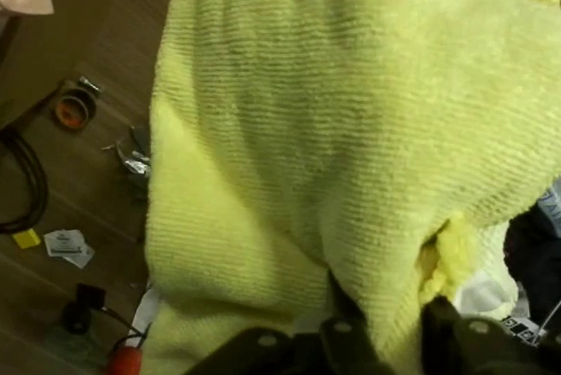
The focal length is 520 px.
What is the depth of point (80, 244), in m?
0.84
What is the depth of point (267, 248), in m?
0.15
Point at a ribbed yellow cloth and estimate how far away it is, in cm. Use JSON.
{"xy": [374, 104], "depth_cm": 12.4}
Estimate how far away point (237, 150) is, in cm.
15.1
